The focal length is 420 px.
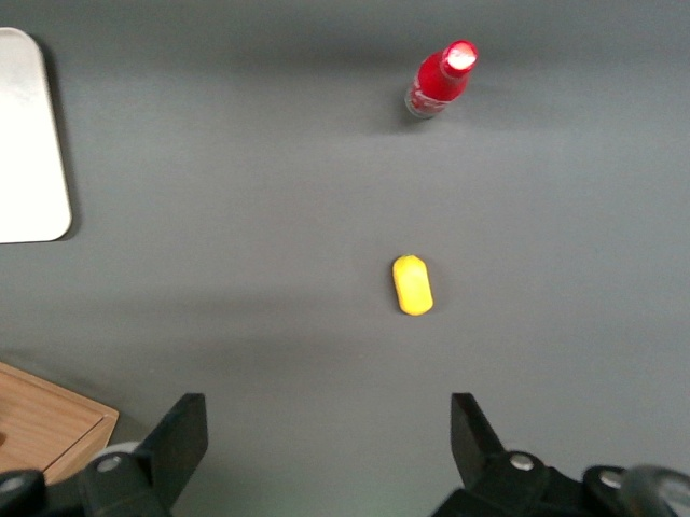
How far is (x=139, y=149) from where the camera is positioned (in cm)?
54.6

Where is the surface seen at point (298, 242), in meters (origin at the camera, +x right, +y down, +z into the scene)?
(-0.071, -0.022, 0.570)

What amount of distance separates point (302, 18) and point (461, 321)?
1.492 feet

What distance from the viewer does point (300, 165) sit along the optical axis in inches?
21.70

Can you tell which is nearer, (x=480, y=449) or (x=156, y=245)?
(x=480, y=449)

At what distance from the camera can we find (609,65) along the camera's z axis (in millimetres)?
531

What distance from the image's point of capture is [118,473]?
0.304 feet

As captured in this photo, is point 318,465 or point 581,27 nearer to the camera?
point 581,27

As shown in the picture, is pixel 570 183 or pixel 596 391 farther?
pixel 596 391

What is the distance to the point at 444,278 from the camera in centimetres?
58.1

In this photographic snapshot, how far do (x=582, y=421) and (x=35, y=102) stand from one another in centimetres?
88.8

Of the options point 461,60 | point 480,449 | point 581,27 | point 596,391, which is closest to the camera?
point 480,449

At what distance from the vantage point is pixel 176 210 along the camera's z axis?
0.56m

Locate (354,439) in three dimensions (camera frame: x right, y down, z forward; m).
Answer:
(0.006, 0.274, 0.625)

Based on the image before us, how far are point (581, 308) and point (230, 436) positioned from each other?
54.9cm

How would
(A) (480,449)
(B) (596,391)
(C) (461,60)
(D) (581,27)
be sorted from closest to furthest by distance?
(A) (480,449) → (C) (461,60) → (D) (581,27) → (B) (596,391)

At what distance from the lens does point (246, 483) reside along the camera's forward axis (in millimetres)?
637

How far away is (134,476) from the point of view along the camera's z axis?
92 mm

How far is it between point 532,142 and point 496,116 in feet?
0.19

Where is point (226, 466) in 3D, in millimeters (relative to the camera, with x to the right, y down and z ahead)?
(-188, 319, 631)

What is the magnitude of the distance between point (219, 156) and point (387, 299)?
0.982 feet

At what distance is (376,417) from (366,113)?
1.423 ft

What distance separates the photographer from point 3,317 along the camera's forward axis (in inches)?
23.08
